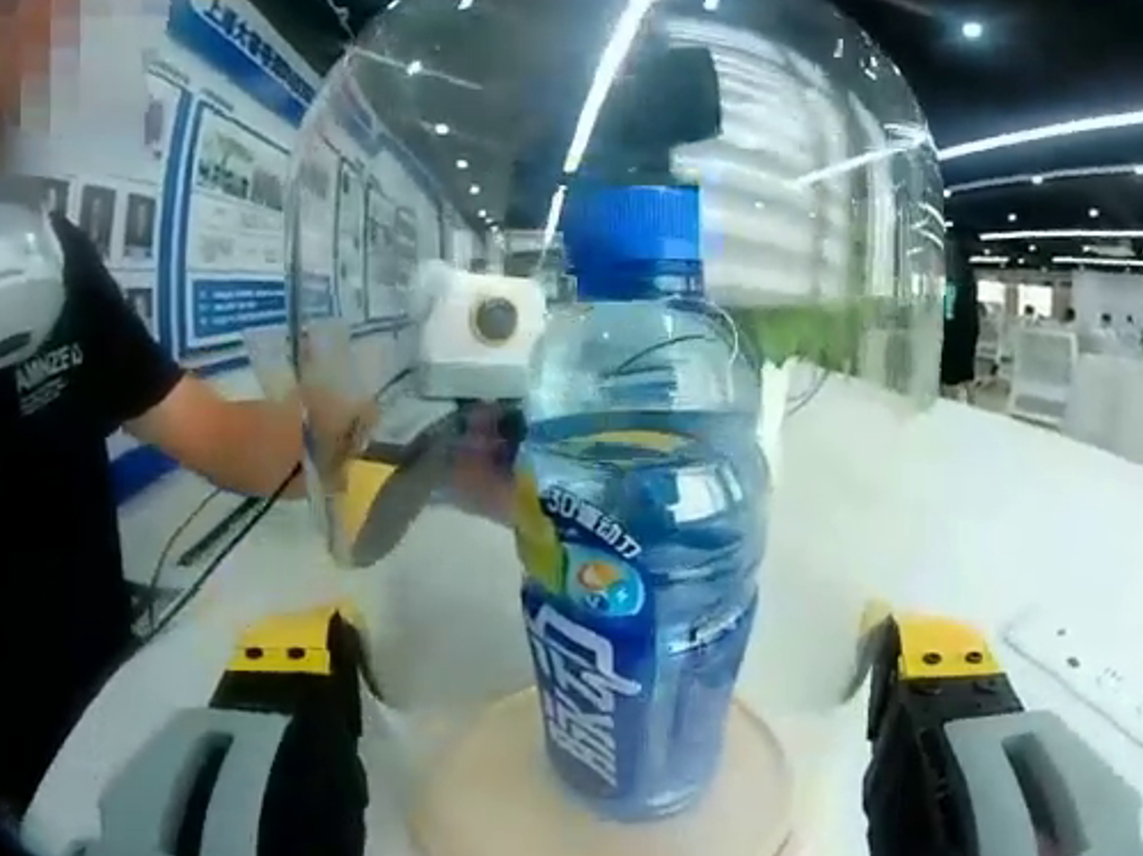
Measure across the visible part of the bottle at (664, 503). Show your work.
Real size: about 6.1 cm
Endpoints: (516, 503), (766, 503)
Size in pixels = 766 - 516 = 250 px
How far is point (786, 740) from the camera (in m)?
0.172
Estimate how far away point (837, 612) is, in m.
0.272
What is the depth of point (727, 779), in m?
0.142
